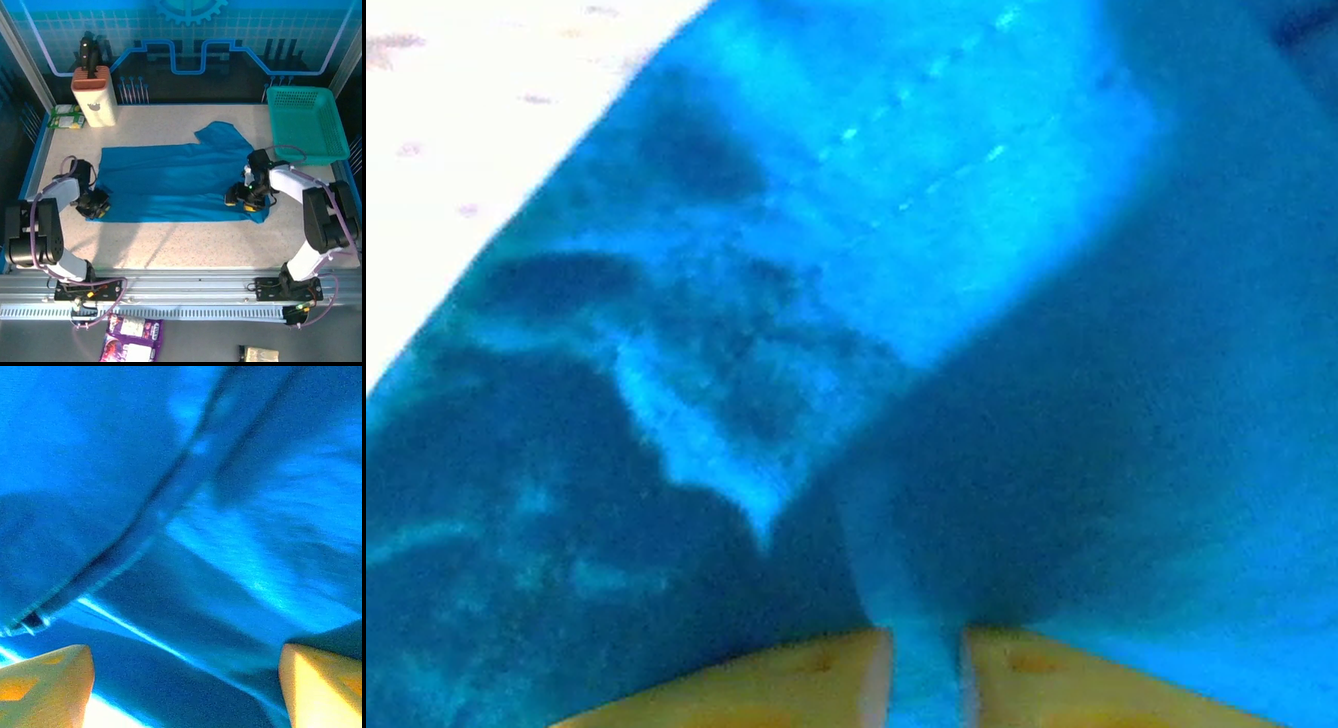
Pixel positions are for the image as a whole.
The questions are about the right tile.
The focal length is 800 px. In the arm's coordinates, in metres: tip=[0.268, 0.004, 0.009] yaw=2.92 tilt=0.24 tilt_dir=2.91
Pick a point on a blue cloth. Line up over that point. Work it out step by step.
Blue cloth: at (1112, 328)
Spot straight below the gripper: (917, 661)
Gap right in the picture ≈ 0.018 m
Gap up in the picture ≈ 0.041 m
Picture right, in the arm's axes = (cos(yaw), sin(yaw)) = (cos(2.92), sin(2.92)) = (-0.976, 0.220)
Picture up, in the arm's axes = (-sin(yaw), cos(yaw)) = (-0.220, -0.976)
Move = gap right × picture right + gap up × picture up = 0.018 × (-0.976, 0.220) + 0.041 × (-0.220, -0.976) = (-0.027, -0.036) m
Goal = tip + move = (0.268, 0.004) + (-0.027, -0.036) = (0.241, -0.032) m
Length of the move = √((-0.027)² + (-0.036)²) = 0.045 m
Already lined up (within 0.02 m)? 0.045 ≥ 0.02, so no
